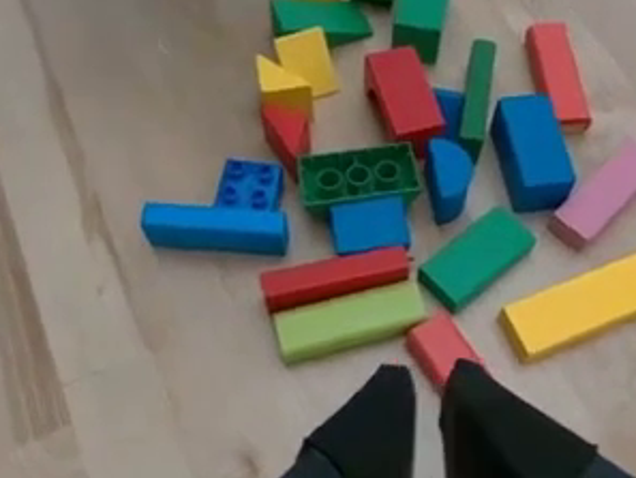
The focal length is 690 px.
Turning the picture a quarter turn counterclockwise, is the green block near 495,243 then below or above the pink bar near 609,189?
below
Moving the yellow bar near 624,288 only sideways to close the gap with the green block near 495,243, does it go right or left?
left
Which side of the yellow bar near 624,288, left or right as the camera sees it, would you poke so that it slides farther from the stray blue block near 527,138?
left
